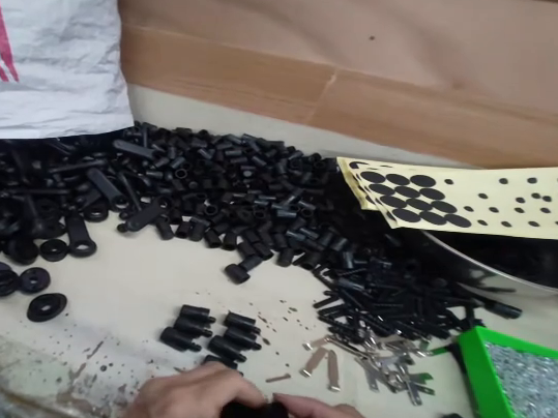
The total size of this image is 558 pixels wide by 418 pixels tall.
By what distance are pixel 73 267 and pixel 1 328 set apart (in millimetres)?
104

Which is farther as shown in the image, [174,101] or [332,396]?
[174,101]

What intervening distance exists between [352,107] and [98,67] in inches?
15.52

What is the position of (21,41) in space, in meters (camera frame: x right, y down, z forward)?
(-0.282, -0.251, 0.307)

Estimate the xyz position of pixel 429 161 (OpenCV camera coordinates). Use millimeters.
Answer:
(241, -105, 648)

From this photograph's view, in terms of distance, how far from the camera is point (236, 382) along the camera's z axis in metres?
0.19

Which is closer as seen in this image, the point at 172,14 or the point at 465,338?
the point at 465,338

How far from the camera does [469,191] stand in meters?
0.57

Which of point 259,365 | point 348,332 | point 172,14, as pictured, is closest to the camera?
point 259,365

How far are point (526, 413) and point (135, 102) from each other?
2.496ft

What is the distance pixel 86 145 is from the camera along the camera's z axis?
44.6 centimetres

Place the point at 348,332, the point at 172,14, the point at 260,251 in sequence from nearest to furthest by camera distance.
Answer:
1. the point at 348,332
2. the point at 260,251
3. the point at 172,14

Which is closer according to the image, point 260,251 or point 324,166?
point 260,251

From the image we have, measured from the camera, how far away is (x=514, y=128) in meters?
0.59

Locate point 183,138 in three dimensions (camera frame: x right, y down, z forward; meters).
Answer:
(-0.170, -0.169, 0.563)

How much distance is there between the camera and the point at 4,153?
0.36 meters

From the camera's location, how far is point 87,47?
0.38 metres

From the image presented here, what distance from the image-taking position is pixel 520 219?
1.858 feet

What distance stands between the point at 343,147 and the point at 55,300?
1.808 feet

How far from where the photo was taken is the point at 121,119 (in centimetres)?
48.6

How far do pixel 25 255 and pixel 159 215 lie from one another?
0.18m

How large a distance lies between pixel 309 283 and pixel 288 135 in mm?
356

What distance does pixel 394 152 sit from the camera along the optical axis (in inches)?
24.82
